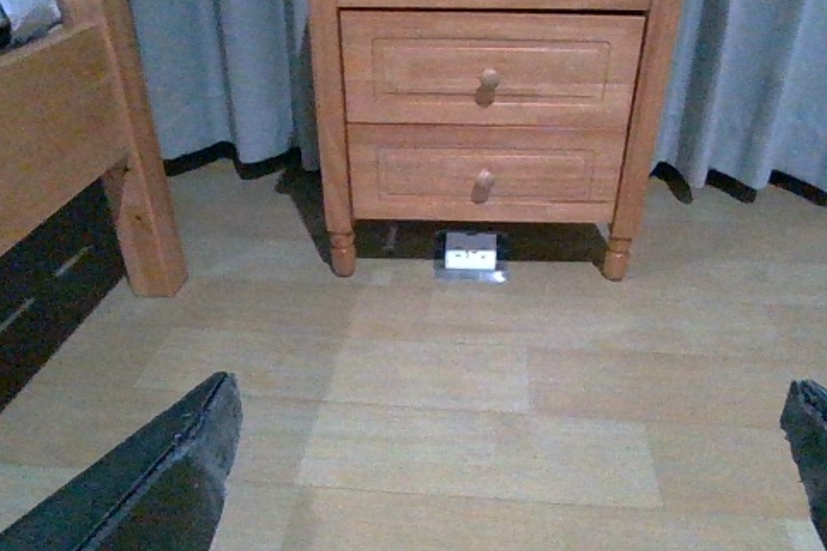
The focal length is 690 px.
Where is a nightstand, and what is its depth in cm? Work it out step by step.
Pixel: (492, 48)
Edge pixels: (316, 86), (664, 92)
Apparent span = sqrt((664 - 316)**2 + (92 - 86)**2) = 348 px
Real span ~ 43.9 cm
Depth = focal length * real span / apparent span = 690 * 43.9 / 348 = 87.0 cm
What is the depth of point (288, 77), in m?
1.112
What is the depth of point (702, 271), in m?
1.076
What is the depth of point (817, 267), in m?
1.083
